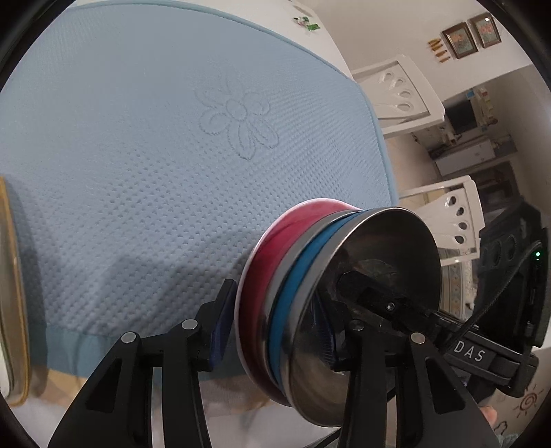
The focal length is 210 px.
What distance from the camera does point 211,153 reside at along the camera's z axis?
168 mm

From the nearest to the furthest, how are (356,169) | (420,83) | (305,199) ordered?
1. (305,199)
2. (356,169)
3. (420,83)

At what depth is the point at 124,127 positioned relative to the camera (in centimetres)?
12.8

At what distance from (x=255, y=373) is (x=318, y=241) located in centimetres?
7.7

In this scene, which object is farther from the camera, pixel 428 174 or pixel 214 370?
pixel 428 174

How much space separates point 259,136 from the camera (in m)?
0.198

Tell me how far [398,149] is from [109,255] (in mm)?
3148

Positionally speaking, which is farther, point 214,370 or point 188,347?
point 214,370

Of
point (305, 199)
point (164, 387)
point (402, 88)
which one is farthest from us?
point (402, 88)

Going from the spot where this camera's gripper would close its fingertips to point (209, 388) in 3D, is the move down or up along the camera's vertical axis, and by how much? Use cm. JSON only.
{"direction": "down", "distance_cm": 9.3}

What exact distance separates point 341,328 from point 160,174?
155mm

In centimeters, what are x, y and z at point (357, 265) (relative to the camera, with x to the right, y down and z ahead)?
(5.9, 2.5, 13.9)

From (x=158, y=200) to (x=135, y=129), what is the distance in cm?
6.8

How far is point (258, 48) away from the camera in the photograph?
23.1 centimetres

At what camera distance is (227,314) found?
0.291 ft

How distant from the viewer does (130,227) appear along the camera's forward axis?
0.125m

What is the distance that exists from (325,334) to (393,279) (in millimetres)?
90

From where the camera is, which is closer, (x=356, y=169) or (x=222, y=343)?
(x=222, y=343)

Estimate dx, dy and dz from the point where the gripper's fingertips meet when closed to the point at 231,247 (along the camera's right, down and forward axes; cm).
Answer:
(-3.2, -2.1, 3.3)

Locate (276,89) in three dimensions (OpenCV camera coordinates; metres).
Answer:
(0.004, -0.178, 0.226)

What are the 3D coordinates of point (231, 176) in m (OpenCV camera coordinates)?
(-0.035, -0.046, 0.174)

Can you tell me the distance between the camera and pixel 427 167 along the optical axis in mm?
3272

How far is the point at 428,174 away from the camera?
124.19 inches

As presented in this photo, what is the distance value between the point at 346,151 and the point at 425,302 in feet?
0.745

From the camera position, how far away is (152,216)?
13.4 centimetres

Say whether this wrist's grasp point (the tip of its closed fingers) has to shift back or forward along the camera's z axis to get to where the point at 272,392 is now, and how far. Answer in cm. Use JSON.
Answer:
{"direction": "back", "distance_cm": 4.1}

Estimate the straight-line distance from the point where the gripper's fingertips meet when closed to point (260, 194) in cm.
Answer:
8.8
